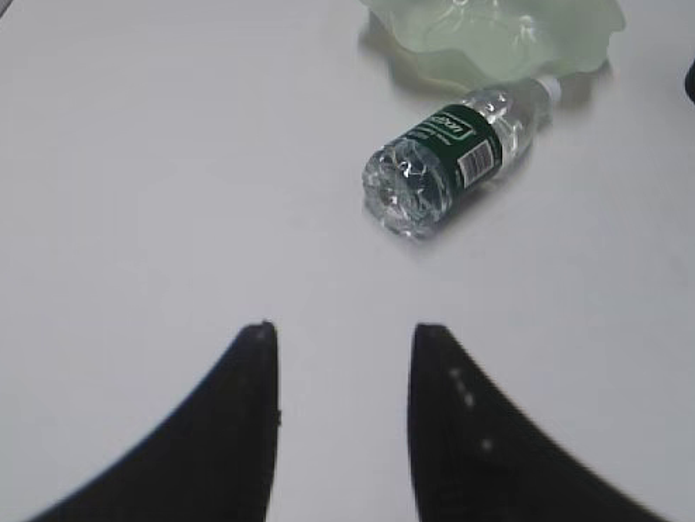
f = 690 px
**What is the depth gap between the gripper fingertips and the bottle, along the approach direction only in mm? Tell me briefly.**
About 312 mm, forward only.

**do i go right to grab the bottle?**
Yes

